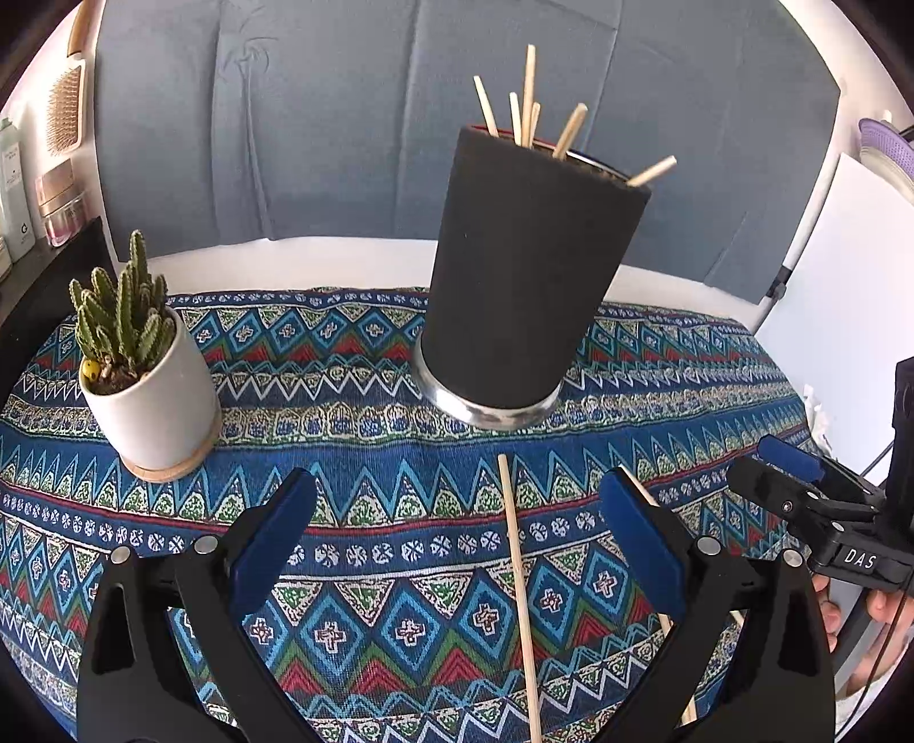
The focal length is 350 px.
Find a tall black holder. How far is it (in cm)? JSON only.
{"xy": [534, 236], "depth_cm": 14.4}
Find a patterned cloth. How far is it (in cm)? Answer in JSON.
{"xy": [385, 628], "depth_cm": 12.9}
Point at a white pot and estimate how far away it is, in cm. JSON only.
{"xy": [160, 422], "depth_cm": 12.4}
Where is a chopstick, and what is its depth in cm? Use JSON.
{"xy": [502, 460], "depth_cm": 20.5}
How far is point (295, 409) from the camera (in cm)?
20.4
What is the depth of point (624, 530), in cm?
8.7
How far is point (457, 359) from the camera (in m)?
0.210
